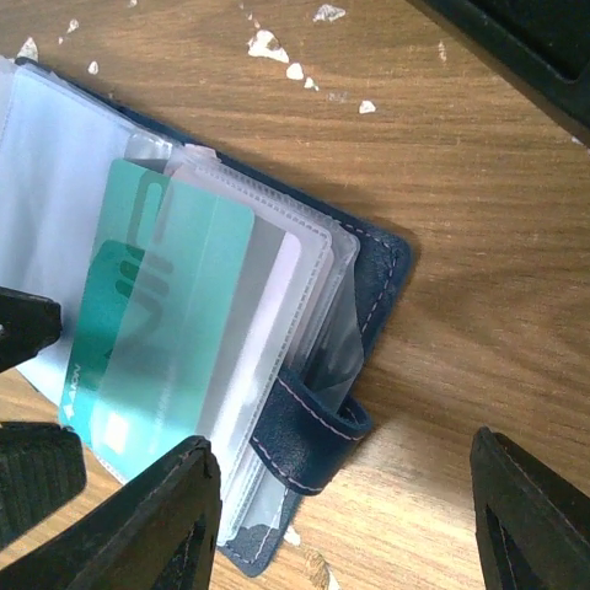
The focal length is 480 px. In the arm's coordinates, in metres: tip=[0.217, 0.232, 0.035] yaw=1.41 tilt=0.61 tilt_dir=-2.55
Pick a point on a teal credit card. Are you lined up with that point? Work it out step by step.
Teal credit card: pixel (171, 245)
Spot straight below the gripper: (390, 427)
Error right in the picture ≈ -0.055 m
Error up in the picture ≈ 0.047 m
Picture right, in the arm's axes = (cos(yaw), sin(yaw)) = (cos(1.41), sin(1.41)) = (0.160, 0.987)
Picture up, in the arm's axes = (-sin(yaw), cos(yaw)) = (-0.987, 0.160)
Move = error right × picture right + error up × picture up = -0.055 × (0.160, 0.987) + 0.047 × (-0.987, 0.160) = (-0.055, -0.047) m
Target = tip + move = (0.217, 0.232) + (-0.055, -0.047) = (0.162, 0.185) m
Length of the move = √((-0.055)² + (-0.047)²) = 0.072 m
Lined up (within 0.02 m)? 0.072 ≥ 0.02, so no
